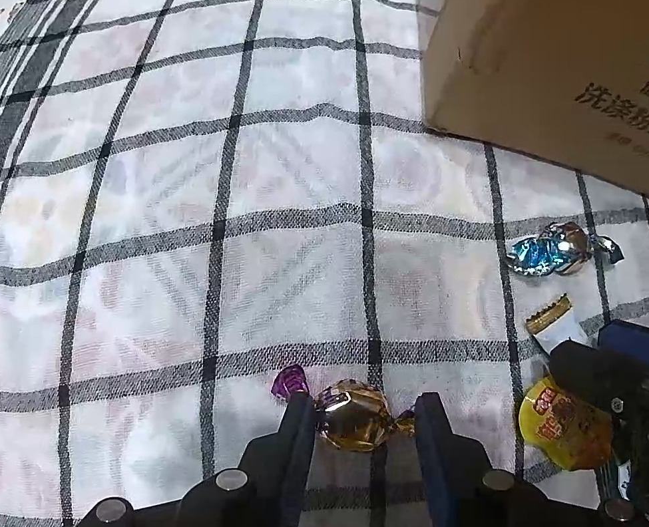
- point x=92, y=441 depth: 12.3 cm
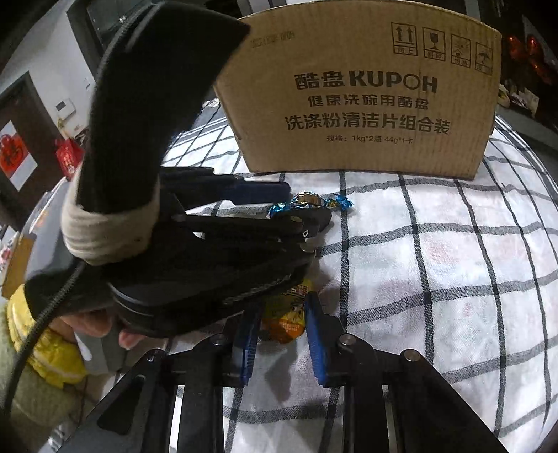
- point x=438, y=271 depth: 11.6 cm
